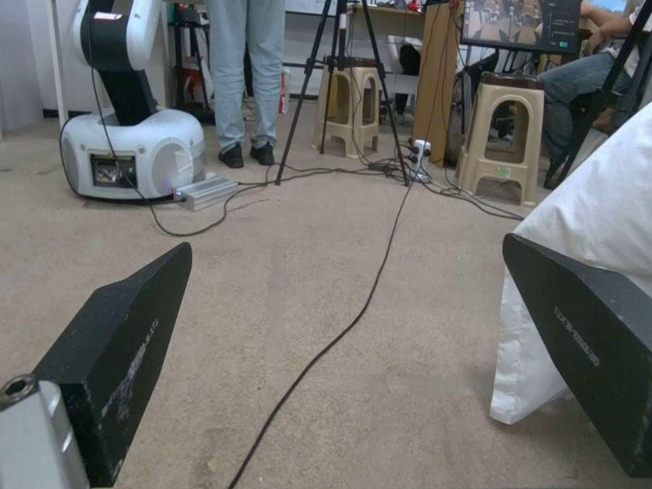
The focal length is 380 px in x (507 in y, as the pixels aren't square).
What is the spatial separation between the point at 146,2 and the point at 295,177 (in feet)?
2.760

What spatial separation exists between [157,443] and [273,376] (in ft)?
0.779

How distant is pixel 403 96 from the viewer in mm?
3352

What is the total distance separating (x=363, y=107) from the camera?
7.910 feet

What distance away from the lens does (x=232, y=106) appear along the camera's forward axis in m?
1.891

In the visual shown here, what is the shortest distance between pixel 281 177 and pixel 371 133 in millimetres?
885

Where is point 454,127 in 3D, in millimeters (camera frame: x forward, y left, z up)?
(2327, -793, 545)

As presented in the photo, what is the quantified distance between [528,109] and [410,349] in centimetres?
137.7

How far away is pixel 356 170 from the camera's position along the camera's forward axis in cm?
206.8

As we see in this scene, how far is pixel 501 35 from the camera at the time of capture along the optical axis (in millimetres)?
1882

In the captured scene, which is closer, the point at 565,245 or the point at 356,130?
the point at 565,245

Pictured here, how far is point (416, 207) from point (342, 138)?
0.799 m

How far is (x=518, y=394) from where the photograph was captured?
0.698m

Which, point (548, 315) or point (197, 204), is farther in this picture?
point (197, 204)

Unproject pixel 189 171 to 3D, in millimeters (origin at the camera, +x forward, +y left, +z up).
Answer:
(1524, 565, 226)

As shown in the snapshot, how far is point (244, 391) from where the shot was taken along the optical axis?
2.431ft

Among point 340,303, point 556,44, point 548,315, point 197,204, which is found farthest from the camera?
point 556,44

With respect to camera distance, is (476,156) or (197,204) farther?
(476,156)

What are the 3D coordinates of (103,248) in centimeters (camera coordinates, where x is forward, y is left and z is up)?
(114.6, 69.7, -1.0)

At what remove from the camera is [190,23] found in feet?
8.599

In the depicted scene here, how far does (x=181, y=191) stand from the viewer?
146.9cm

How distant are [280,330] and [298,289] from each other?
17.2 cm

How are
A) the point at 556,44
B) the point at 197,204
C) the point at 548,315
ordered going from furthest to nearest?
the point at 556,44 > the point at 197,204 > the point at 548,315
